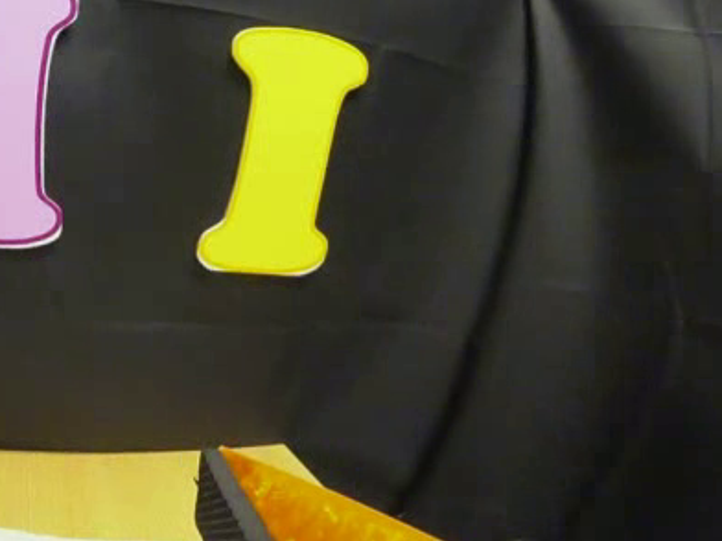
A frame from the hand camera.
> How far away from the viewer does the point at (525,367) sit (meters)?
Roughly 0.787 m from the viewpoint.
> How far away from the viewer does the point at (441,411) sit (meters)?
Roughly 0.896 m from the viewpoint.
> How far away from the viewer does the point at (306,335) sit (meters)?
Roughly 0.741 m from the viewpoint.
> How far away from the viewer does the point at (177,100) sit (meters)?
Roughly 0.542 m from the viewpoint.
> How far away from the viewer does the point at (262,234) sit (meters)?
Roughly 0.645 m from the viewpoint.
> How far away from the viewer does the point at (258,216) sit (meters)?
Roughly 0.633 m from the viewpoint.
